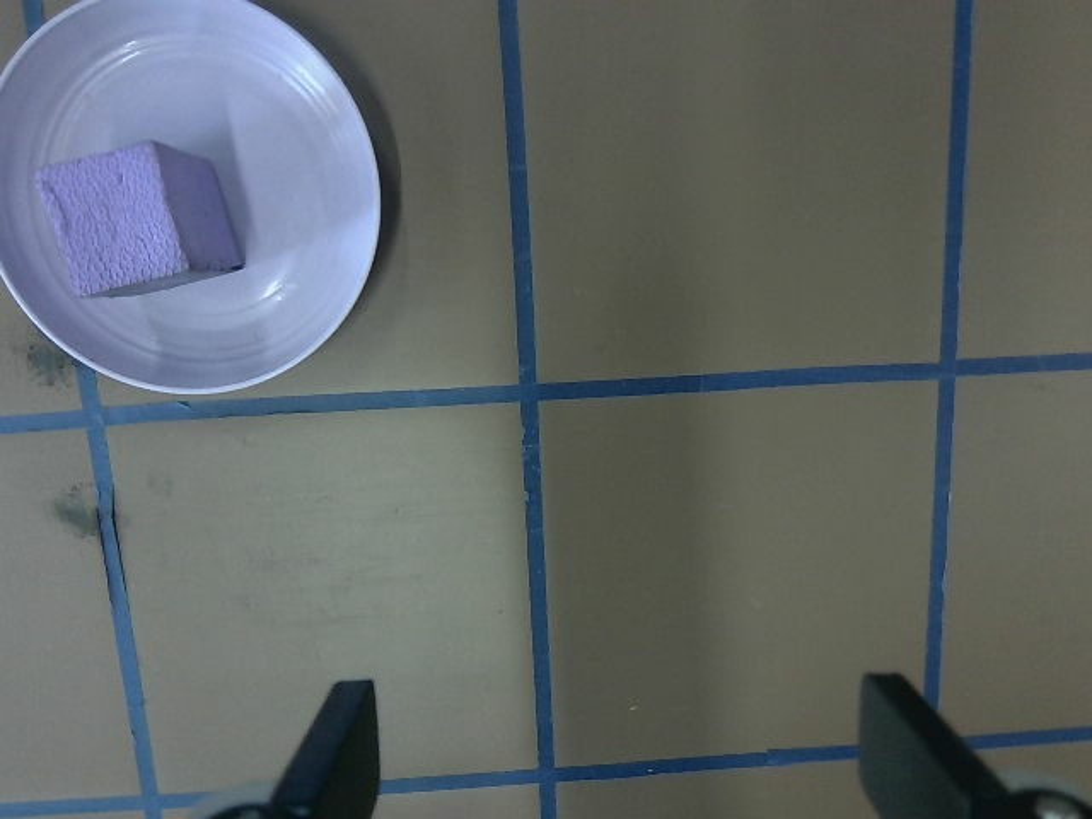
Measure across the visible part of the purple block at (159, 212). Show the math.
Actual span ≈ 8.1 cm
Edge pixels: (58, 239), (223, 196)
Span in the image = √((223 - 58)² + (239 - 196)²) = 171 px
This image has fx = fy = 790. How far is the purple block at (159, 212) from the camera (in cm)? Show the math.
Depth = focal length · actual span / span in the image = 790 · 8.1 / 171 = 37.4 cm
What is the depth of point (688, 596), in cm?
47.0
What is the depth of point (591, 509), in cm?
45.8
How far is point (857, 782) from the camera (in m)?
0.497
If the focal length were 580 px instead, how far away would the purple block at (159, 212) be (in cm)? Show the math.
Depth = focal length · actual span / span in the image = 580 · 8.1 / 171 = 27.5 cm
